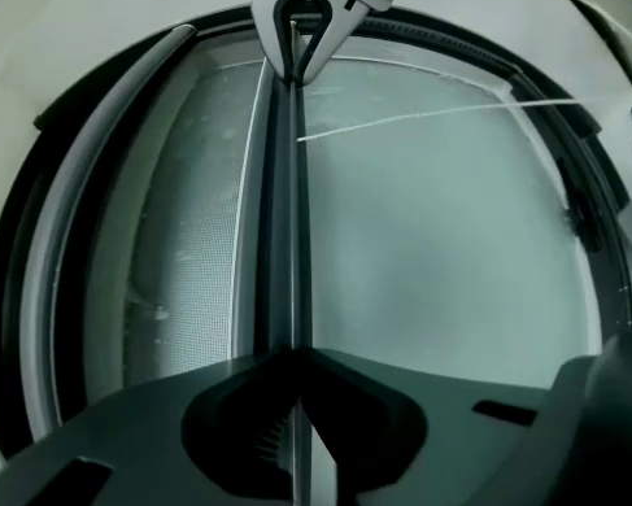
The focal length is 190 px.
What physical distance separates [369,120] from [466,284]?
0.719 feet

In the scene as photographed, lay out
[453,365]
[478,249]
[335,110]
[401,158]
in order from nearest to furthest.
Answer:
[453,365]
[478,249]
[401,158]
[335,110]

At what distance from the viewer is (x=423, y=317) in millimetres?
157

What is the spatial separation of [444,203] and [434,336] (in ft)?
0.438

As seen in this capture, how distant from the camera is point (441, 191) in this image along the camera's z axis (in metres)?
0.192

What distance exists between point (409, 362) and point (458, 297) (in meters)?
0.074

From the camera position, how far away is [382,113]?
0.745ft

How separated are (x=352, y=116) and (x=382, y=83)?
0.111 meters

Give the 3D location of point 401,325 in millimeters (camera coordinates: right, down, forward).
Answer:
(75, 62, 159)

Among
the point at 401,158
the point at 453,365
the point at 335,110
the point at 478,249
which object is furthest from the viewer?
the point at 335,110

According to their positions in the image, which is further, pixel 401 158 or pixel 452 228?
pixel 401 158

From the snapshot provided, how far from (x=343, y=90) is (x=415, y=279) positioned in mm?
276

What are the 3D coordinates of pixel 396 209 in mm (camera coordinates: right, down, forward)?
(80, -43, 187)

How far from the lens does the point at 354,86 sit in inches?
9.66

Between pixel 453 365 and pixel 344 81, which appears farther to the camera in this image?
pixel 344 81

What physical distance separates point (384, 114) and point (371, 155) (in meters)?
0.083

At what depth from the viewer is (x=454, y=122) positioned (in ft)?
0.761

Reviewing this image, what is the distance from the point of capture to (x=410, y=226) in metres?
0.182

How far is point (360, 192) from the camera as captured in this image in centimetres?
19.2

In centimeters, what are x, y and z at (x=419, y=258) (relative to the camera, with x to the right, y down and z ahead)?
(9.7, 0.5, 17.4)

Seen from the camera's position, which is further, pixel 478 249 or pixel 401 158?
pixel 401 158

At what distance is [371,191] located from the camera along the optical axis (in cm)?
19.2

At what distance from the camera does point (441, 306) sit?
6.23 inches
